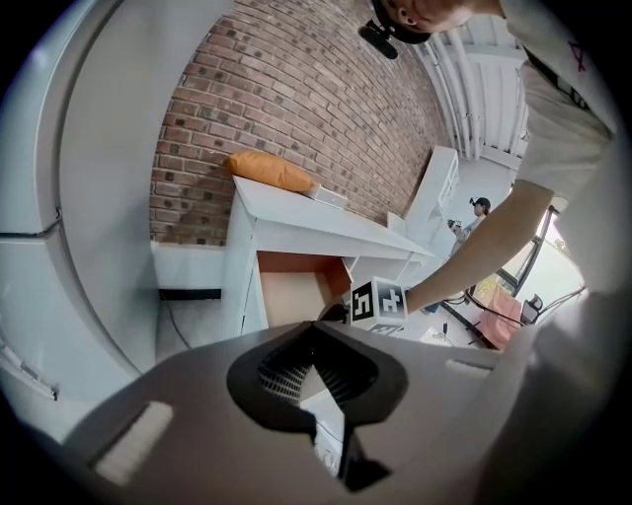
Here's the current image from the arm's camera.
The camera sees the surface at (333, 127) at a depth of 71.7 centimeters.
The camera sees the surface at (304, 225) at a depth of 22.3 centimeters.
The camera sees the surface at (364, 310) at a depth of 20.3 centimeters.
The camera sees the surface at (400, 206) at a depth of 159.5 centimeters.
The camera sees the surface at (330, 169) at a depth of 86.2 centimeters.
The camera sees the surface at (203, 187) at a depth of 55.5 centimeters.
